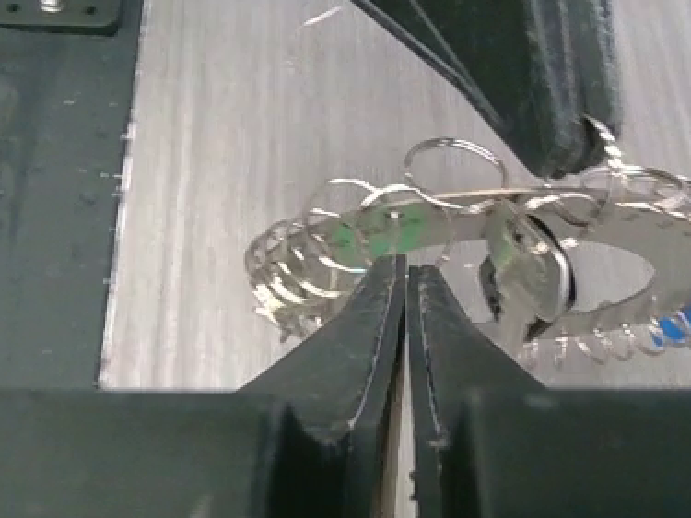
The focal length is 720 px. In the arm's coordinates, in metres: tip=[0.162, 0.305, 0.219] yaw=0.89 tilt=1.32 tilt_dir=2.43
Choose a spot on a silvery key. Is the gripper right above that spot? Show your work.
Silvery key: pixel (531, 279)
Where the gripper would land: (402, 281)
Error right in the image ≈ 0.030 m
Error up in the image ≈ 0.004 m
Image right, in the arm's axes = (cos(yaw), sin(yaw)) = (cos(0.89), sin(0.89)) = (0.629, 0.777)
Image up, in the arm's axes = (-sin(yaw), cos(yaw)) = (-0.777, 0.629)
Move = error right × image right + error up × image up = 0.030 × (0.629, 0.777) + 0.004 × (-0.777, 0.629) = (0.016, 0.026) m
New position = tip + move = (0.162, 0.305) + (0.016, 0.026) = (0.178, 0.331) m
Length of the move = √(0.016² + 0.026²) = 0.031 m
Lined up (within 0.02 m)? 0.031 ≥ 0.02, so no
